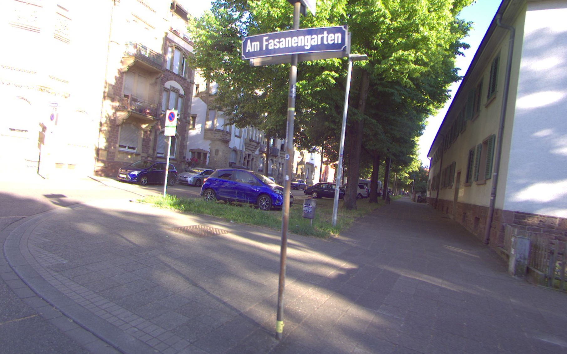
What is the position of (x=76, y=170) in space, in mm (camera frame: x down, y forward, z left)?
(-403, 19249, 12888)

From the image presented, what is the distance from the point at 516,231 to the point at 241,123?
1543 cm

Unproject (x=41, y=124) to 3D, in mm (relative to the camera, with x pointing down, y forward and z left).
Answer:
(-2799, 17220, 13486)

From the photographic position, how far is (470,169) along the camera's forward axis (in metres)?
13.6

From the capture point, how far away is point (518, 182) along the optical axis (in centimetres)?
806

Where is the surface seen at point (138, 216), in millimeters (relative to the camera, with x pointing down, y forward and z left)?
(1005, 8217, 3870)

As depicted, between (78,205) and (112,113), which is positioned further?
(112,113)

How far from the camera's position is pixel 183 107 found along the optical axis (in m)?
27.6

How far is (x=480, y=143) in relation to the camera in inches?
470

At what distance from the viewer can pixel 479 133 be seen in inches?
486

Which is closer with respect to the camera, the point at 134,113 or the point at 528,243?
the point at 528,243

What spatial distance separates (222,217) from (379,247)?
4416 millimetres

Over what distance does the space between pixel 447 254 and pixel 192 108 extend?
106 ft

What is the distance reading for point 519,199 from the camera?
26.2 feet

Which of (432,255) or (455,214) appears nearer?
(432,255)

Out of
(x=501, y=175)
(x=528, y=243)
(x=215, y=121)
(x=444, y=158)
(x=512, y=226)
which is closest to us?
(x=528, y=243)

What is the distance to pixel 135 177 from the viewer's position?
19020mm

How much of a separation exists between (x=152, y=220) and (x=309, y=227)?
3.93 m

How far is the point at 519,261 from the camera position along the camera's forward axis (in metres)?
5.85

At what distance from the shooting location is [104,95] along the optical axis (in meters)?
20.4

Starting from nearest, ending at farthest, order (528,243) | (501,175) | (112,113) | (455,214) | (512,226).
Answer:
(528,243), (512,226), (501,175), (455,214), (112,113)

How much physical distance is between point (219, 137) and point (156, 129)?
908 cm

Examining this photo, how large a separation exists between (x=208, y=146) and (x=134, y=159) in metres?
11.3
